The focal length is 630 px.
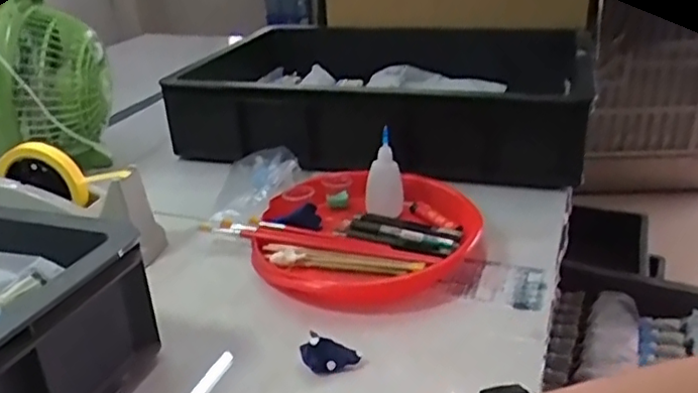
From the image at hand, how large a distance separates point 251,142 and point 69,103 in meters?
0.246

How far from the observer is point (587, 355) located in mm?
773

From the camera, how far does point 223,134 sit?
2.926 feet

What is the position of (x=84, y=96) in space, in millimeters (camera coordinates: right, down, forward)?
(-357, -135, 849)

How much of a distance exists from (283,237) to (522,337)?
0.270 meters

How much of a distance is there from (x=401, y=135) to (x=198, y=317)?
399mm

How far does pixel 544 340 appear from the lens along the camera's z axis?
554 millimetres

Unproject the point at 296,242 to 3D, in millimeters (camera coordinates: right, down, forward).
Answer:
(-57, 49, 674)

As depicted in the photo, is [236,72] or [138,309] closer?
[138,309]

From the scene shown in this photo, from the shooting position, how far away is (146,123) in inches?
38.98

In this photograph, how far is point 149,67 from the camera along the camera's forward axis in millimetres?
2088

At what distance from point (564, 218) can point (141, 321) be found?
49.4cm

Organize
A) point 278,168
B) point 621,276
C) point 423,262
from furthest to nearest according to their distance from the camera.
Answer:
1. point 621,276
2. point 278,168
3. point 423,262

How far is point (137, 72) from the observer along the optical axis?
6.958 ft

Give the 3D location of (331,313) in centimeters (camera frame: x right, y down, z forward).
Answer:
(-1.6, 10.7, 57.6)

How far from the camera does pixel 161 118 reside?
0.978m

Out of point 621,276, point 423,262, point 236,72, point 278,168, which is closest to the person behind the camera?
point 423,262

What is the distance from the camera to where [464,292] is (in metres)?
0.607

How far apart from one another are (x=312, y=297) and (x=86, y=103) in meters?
0.469

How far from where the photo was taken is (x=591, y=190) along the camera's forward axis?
2520mm

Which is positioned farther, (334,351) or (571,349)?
(571,349)

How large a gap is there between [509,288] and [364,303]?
0.146 meters

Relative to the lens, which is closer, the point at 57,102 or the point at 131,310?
the point at 131,310
